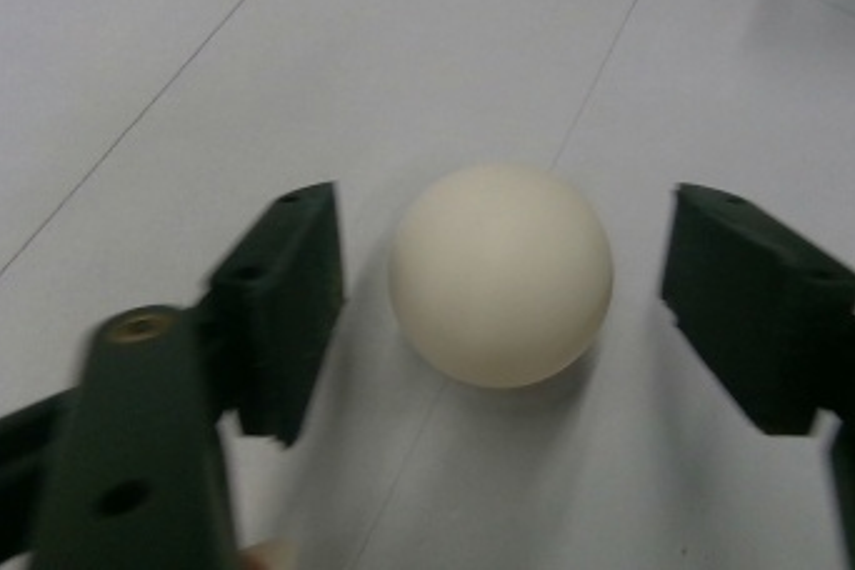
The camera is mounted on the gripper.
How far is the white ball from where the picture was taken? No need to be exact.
8cm
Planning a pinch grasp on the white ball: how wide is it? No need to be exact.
4cm
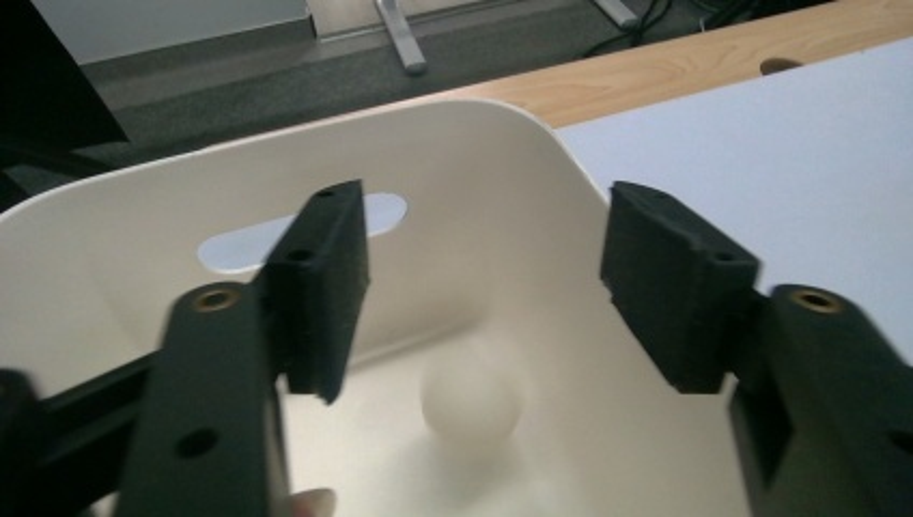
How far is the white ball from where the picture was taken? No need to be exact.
24cm
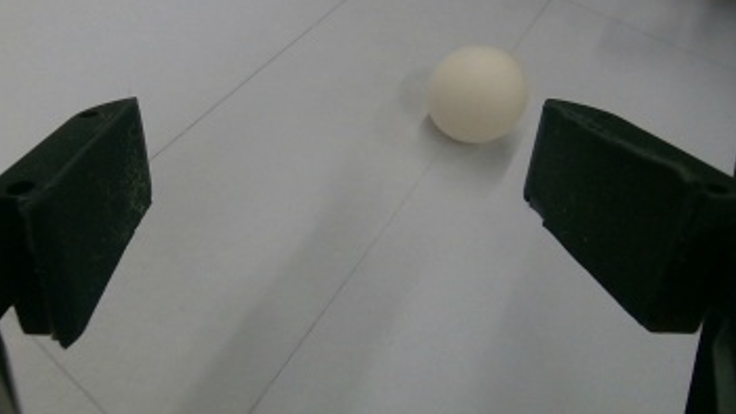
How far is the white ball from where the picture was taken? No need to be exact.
18cm
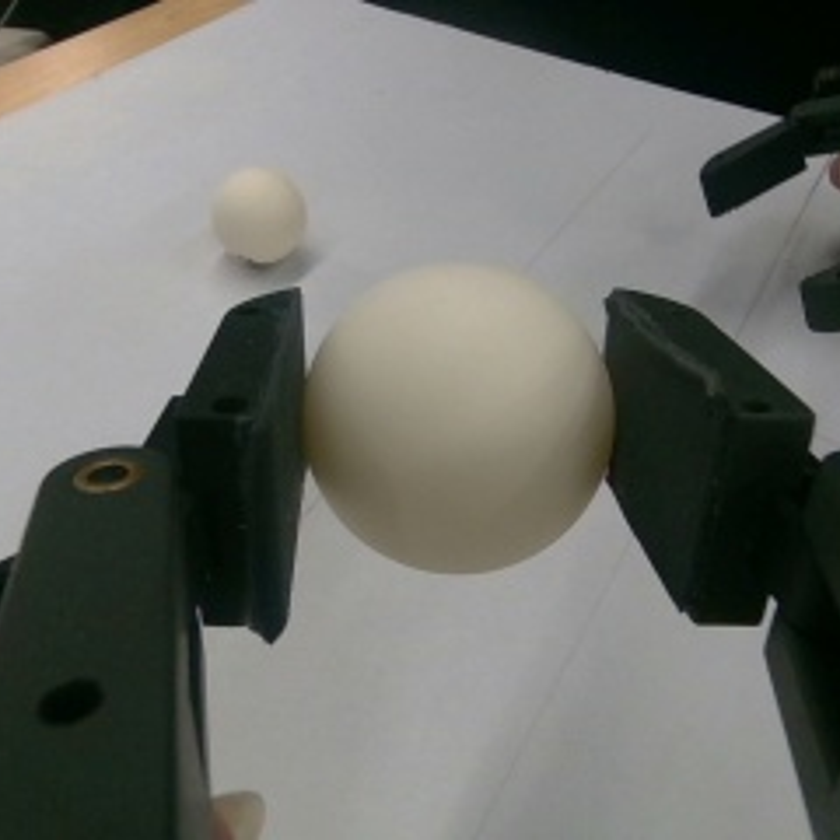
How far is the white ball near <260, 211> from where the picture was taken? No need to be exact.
31cm
